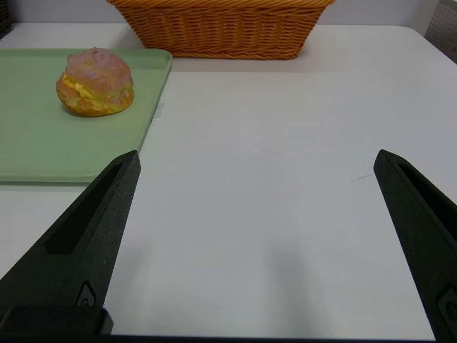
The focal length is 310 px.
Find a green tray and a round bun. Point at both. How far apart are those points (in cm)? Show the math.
Green tray: at (4, 135), depth ~ 31.2 cm
Round bun: at (94, 85), depth ~ 31.4 cm
Difference across the image ~ 10.6 cm
Depth difference = 31.4 - 31.2 = 0.2 cm
Distance = sqrt(difference across the image**2 + depth difference**2) = sqrt(10.6**2 + 0.2**2) = 10.6 cm
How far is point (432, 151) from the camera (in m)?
0.297
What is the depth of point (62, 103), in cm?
35.8
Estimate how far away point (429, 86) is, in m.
0.393
